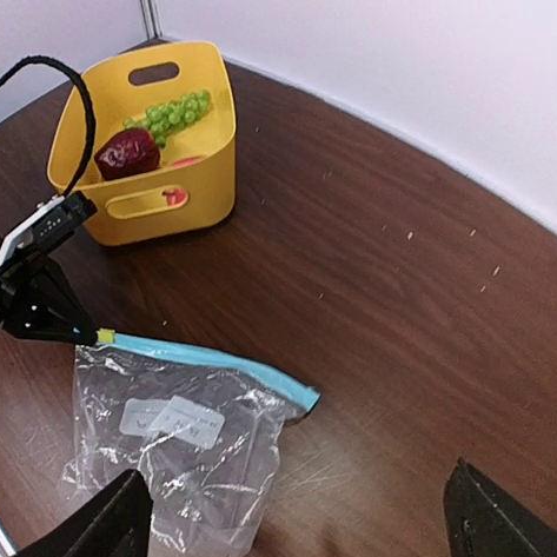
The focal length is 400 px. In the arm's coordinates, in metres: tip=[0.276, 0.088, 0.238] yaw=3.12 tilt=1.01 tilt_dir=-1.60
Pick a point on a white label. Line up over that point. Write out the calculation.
White label: at (197, 424)
Going straight down, the gripper lands at: (297, 512)
Gap right in the image ~ -0.089 m
Gap up in the image ~ 0.077 m
Image right, in the arm's axes = (cos(yaw), sin(yaw)) = (cos(3.12), sin(3.12)) = (-1.000, 0.022)
Image up, in the arm's axes = (-sin(yaw), cos(yaw)) = (-0.022, -1.000)
Move = gap right * image right + gap up * image up = -0.089 * (-1.000, 0.022) + 0.077 * (-0.022, -1.000) = (0.087, -0.079) m
Goal = tip + move = (0.276, 0.088) + (0.087, -0.079) = (0.363, 0.009) m
Length of the move = sqrt(0.087**2 + (-0.079)**2) = 0.118 m
Lined up before the move (within 0.02 m)? 0.118 >= 0.02, so no
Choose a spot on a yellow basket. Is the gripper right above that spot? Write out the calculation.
Yellow basket: at (152, 212)
Going straight down, the gripper lands at: (297, 512)
Gap right in the image ~ -0.147 m
Gap up in the image ~ 0.277 m
Image right, in the arm's axes = (cos(yaw), sin(yaw)) = (cos(3.12), sin(3.12)) = (-1.000, 0.022)
Image up, in the arm's axes = (-sin(yaw), cos(yaw)) = (-0.022, -1.000)
Move = gap right * image right + gap up * image up = -0.147 * (-1.000, 0.022) + 0.277 * (-0.022, -1.000) = (0.141, -0.280) m
Goal = tip + move = (0.276, 0.088) + (0.141, -0.280) = (0.417, -0.192) m
Length of the move = sqrt(0.141**2 + (-0.280)**2) = 0.313 m
Lined up (within 0.02 m)? 0.313 >= 0.02, so no
